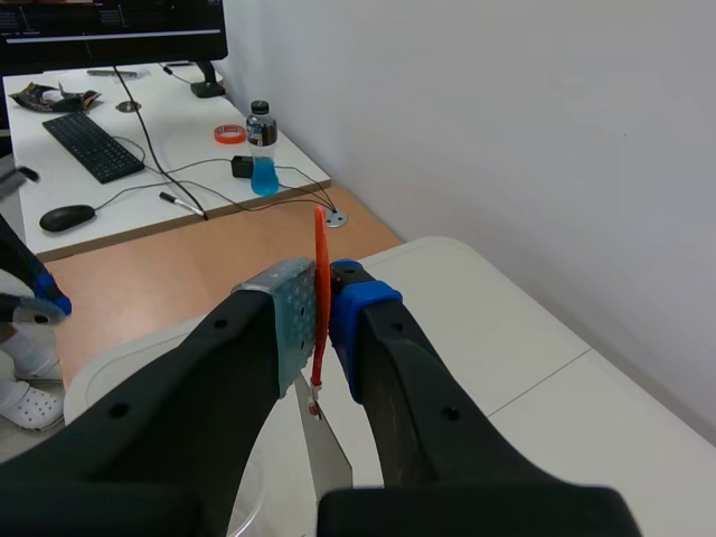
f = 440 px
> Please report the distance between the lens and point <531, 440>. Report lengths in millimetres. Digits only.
452
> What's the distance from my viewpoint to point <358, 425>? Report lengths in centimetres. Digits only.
44.7
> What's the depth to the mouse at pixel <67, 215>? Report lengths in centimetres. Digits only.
92.2
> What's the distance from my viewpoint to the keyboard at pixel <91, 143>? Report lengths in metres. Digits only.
1.158
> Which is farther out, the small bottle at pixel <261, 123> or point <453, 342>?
small bottle at pixel <261, 123>
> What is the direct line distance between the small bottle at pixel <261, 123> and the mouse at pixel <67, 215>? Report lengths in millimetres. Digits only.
456
